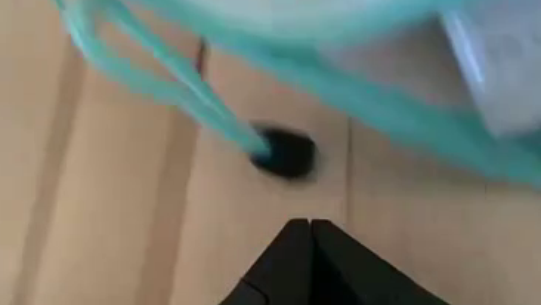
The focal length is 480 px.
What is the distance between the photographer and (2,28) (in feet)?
0.584

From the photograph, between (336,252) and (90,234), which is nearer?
(336,252)

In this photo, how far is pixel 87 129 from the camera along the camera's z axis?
0.150 metres

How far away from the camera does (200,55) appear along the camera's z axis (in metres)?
0.148

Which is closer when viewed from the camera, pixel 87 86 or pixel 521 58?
pixel 521 58

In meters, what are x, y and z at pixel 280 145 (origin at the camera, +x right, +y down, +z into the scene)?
(0.003, -0.002, 0.128)

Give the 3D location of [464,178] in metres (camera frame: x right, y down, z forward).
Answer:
(0.046, 0.006, 0.113)

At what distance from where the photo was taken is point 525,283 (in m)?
0.102

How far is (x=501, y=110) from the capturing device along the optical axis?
0.096 metres

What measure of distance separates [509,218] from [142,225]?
93 millimetres

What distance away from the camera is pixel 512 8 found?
0.089m

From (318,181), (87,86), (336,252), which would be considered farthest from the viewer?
(87,86)

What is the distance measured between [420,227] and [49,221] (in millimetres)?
106

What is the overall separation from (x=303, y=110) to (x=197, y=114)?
3.0cm

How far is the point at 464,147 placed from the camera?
0.114 metres

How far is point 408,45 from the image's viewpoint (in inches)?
5.04

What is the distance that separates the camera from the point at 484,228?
0.356 feet

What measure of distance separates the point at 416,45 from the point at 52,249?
0.118m

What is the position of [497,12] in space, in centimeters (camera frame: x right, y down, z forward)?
(4.3, -2.6, 9.0)

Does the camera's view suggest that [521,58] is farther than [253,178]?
No

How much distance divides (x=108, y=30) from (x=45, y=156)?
47 mm

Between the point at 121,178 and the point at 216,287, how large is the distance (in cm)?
4.4

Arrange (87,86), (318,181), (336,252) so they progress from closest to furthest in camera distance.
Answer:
(336,252), (318,181), (87,86)
